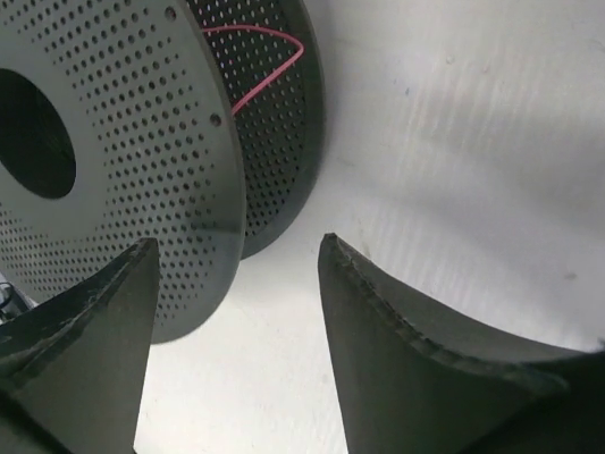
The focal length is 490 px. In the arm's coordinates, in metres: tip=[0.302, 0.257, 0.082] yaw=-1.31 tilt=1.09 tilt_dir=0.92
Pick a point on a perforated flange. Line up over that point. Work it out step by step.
Perforated flange: at (47, 68)
Spot straight below the gripper: (239, 244)
Gap right in the image ≈ -0.060 m
Gap up in the image ≈ 0.056 m
Image right, in the arm's axes = (cos(yaw), sin(yaw)) = (cos(-1.31), sin(-1.31)) = (0.258, -0.966)
Image up, in the arm's axes = (-sin(yaw), cos(yaw)) = (0.966, 0.258)
Move = gap right × image right + gap up × image up = -0.060 × (0.258, -0.966) + 0.056 × (0.966, 0.258) = (0.039, 0.072) m
New position = tip + move = (0.302, 0.257) + (0.039, 0.072) = (0.341, 0.329) m
Length of the move = √(0.039² + 0.072²) = 0.082 m
Lined up already (within 0.02 m)? 0.082 ≥ 0.02, so no
